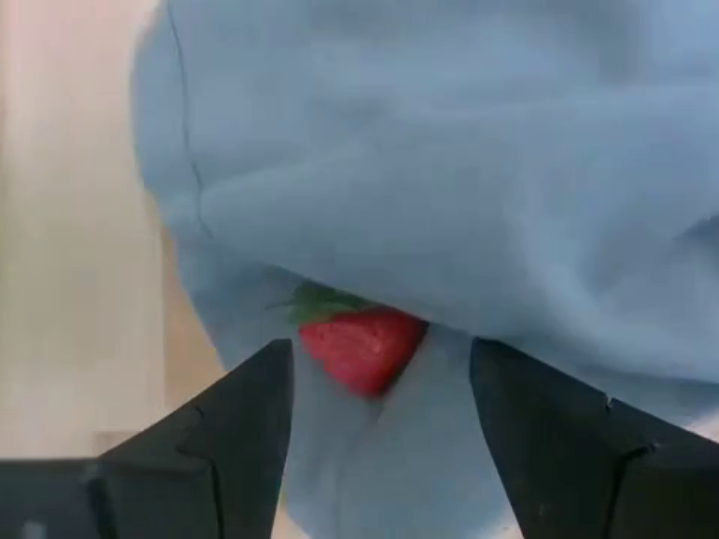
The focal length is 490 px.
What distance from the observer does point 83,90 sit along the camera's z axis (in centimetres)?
14.1

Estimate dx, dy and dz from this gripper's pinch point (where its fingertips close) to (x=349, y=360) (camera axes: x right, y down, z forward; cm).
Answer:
(-0.8, 0.3, 0.8)

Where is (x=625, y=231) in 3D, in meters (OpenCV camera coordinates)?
(0.054, -0.008, 0.100)

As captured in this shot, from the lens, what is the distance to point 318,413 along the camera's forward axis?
5.00 inches

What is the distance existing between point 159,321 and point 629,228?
0.408 feet

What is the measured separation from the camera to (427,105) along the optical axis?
100 millimetres

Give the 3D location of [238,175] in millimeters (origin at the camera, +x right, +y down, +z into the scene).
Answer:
(-27, -21, 107)

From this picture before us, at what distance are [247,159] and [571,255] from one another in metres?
0.070

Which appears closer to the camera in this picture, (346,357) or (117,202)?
(346,357)

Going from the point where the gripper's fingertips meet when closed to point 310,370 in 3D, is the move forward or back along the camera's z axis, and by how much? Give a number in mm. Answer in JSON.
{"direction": "forward", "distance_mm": 18}

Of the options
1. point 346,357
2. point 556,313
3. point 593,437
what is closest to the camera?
point 593,437

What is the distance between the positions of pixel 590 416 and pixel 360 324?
5.7 centimetres

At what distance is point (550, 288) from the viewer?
94 millimetres

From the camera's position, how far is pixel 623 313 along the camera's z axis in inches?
3.97

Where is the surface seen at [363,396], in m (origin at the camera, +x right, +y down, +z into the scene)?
(0.001, 0.032, 0.122)

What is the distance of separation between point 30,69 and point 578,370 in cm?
16.8

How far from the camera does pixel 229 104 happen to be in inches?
4.36

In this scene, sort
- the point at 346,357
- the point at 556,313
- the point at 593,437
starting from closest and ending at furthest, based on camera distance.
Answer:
the point at 593,437 → the point at 556,313 → the point at 346,357

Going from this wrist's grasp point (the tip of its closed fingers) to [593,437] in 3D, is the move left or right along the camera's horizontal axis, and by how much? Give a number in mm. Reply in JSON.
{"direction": "right", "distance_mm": 25}

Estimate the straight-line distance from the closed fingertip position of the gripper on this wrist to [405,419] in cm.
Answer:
2.0

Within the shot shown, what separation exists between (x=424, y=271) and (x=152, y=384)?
0.092 m

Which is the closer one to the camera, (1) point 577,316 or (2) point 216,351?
(1) point 577,316

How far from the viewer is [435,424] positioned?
11.6 cm

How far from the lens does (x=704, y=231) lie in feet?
0.350

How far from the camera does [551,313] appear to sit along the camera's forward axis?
0.313 feet

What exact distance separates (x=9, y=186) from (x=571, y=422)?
15.5 cm

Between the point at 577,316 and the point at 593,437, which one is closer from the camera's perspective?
the point at 593,437
